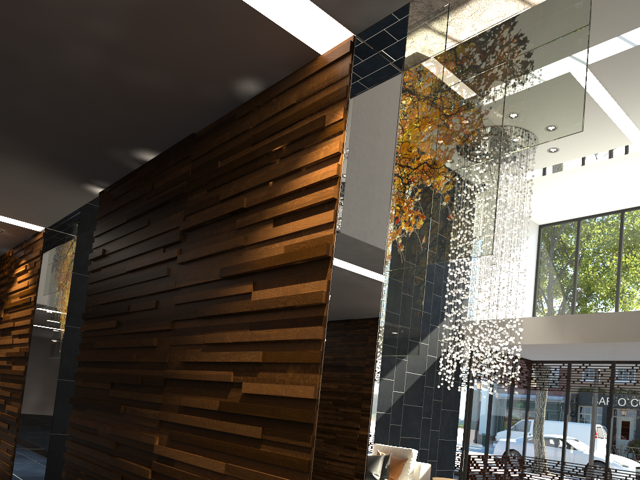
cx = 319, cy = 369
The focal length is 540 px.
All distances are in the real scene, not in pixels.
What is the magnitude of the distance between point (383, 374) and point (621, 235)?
6.21 metres

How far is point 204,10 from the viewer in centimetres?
214

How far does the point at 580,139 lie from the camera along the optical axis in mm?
8574

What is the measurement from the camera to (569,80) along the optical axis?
2.79m

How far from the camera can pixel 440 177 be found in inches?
131

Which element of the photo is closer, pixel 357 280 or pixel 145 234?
pixel 357 280

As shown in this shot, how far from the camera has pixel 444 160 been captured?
10.9ft

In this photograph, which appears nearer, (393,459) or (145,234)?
(145,234)

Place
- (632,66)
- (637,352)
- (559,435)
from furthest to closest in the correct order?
(559,435) → (637,352) → (632,66)

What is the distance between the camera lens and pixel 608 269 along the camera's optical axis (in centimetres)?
1113

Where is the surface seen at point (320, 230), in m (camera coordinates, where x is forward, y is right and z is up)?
(2.19, 0.00, 0.56)

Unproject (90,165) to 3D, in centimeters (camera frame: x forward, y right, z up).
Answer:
(377, -160, 142)

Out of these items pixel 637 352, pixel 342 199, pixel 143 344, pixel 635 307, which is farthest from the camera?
pixel 635 307

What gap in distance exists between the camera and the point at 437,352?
9.84 m

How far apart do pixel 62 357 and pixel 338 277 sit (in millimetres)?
4356

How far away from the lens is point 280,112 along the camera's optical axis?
8.23ft

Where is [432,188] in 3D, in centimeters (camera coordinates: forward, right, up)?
(338, 70, 113)

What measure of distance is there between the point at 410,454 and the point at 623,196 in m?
7.35

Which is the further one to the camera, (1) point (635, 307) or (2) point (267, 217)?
(1) point (635, 307)

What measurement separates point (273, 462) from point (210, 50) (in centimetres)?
182

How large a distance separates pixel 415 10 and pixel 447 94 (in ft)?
4.82

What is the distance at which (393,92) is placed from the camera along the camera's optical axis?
2.35 m

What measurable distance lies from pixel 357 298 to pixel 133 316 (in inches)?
73.6
